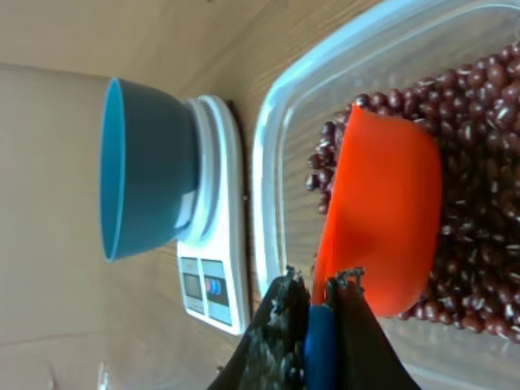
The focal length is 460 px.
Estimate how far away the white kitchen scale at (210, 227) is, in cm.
42.6
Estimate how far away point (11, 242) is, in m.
1.004
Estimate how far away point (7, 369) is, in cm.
97.6
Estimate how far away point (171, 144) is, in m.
0.375
